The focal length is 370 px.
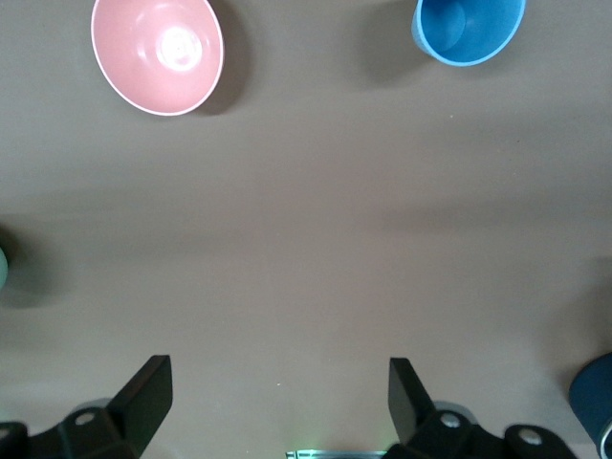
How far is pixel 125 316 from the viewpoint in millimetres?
576

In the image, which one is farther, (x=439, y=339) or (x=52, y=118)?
(x=439, y=339)

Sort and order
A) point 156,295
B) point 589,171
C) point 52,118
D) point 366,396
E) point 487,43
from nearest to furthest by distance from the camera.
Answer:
point 487,43
point 589,171
point 52,118
point 156,295
point 366,396

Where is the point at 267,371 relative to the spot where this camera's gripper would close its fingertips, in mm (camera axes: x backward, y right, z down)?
(-432, -56, 167)

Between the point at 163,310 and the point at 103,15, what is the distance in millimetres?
392

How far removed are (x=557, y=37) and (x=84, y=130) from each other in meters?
0.557

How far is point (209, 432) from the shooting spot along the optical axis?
66.6cm

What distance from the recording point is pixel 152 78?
41.4 centimetres

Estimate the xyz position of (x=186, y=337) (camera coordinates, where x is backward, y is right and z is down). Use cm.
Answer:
(-58.2, -19.2, 16.7)

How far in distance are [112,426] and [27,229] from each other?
553mm

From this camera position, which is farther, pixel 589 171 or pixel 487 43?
pixel 589 171

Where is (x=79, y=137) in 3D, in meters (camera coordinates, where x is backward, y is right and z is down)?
(-0.470, -0.293, -0.120)

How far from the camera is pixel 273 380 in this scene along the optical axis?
1.976 ft

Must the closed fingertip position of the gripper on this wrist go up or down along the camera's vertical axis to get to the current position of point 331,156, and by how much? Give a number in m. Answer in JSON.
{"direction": "up", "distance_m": 0.151}

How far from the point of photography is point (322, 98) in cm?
42.8

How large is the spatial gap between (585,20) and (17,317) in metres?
0.866

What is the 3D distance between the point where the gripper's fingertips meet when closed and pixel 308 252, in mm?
343

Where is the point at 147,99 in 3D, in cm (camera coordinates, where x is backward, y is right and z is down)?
(-40.4, -17.6, -14.4)

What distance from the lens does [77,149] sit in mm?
477

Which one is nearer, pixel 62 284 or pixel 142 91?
pixel 142 91

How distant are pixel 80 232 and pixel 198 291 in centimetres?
18.5

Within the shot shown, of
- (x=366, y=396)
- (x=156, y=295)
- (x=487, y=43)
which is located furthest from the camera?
(x=366, y=396)

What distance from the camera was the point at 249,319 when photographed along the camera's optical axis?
559 mm

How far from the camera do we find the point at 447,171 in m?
0.449

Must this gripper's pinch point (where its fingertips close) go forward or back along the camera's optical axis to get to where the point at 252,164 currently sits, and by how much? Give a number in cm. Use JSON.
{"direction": "forward", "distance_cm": 30.1}

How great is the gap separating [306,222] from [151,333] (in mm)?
317

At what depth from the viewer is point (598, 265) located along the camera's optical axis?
480 millimetres
